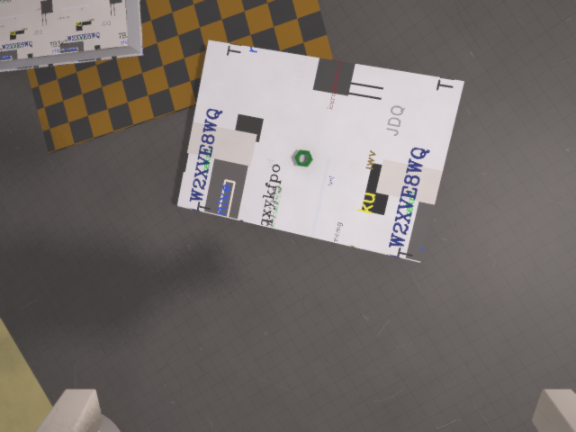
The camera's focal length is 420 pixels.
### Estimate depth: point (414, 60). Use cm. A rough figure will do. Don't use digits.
thirty-five centimetres

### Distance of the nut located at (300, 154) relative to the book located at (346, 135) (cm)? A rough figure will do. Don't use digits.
four centimetres

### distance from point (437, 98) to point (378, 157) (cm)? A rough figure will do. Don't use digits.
six centimetres

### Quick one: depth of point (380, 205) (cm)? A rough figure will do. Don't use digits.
thirty-four centimetres

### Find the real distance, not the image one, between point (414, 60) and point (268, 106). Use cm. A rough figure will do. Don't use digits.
thirteen centimetres

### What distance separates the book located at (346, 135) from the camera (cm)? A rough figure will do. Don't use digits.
thirty-five centimetres

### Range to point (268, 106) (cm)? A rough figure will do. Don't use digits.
thirty-six centimetres

